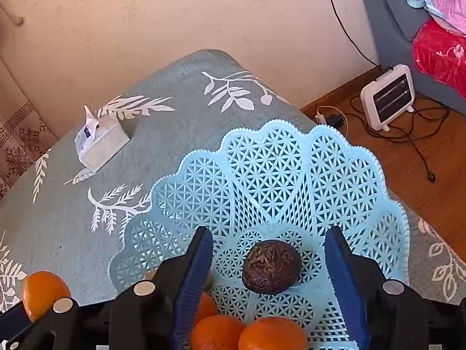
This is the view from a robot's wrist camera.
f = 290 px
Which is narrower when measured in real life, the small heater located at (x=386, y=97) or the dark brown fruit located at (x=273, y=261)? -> dark brown fruit
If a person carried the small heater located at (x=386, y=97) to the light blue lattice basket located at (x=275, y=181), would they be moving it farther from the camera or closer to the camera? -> closer
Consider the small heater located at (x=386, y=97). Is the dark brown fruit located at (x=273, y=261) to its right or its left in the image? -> left
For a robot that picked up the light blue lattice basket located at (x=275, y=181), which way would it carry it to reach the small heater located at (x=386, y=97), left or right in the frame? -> right
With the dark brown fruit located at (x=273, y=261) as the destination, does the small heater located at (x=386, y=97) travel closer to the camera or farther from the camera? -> closer
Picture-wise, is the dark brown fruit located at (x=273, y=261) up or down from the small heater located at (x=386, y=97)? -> down
